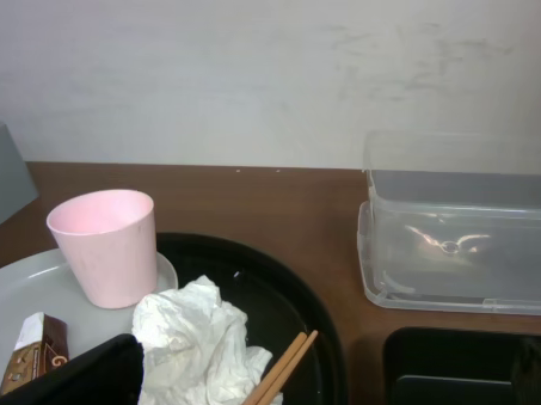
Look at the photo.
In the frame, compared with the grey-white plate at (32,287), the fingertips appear lower.
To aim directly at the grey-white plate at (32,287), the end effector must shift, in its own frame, down.
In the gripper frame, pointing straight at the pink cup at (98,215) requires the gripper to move down.
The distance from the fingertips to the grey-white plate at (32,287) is 375 mm.
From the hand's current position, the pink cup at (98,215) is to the left.
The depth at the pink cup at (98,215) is 338 mm.
